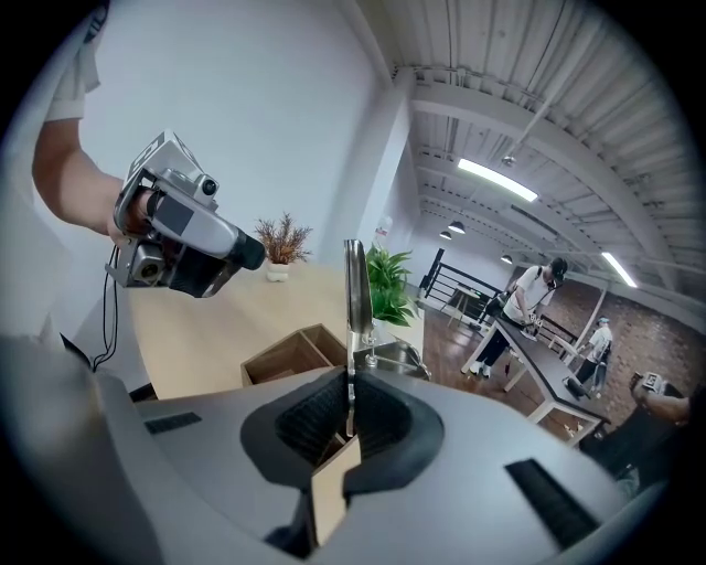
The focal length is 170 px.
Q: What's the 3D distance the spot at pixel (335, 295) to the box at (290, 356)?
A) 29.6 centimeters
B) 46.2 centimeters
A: B
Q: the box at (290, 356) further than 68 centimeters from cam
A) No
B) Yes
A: A
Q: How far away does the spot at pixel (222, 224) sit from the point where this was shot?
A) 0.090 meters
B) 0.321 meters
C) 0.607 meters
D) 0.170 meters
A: A
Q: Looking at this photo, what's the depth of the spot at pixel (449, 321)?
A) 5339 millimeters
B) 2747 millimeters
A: B
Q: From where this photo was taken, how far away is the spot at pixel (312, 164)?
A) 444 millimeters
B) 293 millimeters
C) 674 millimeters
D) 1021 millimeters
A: D
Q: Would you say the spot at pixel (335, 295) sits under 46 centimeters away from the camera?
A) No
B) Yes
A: A
